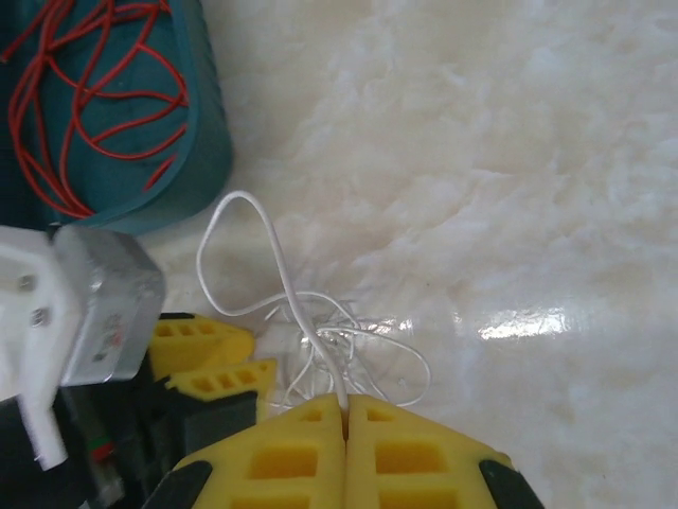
the spot at x=320, y=210 z distance from camera = 24.8 centimetres
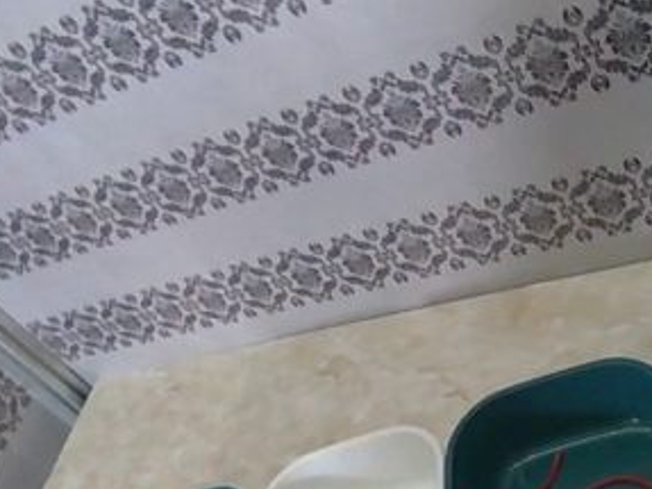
the spot at x=439, y=249 z distance from camera = 80.0 centimetres
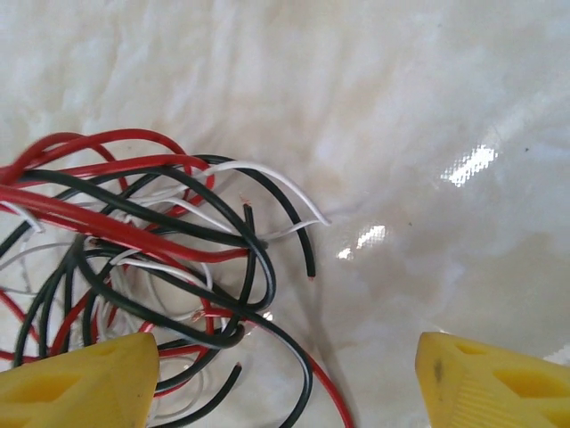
the spot at x=239, y=399 z distance from camera = 14.4 centimetres
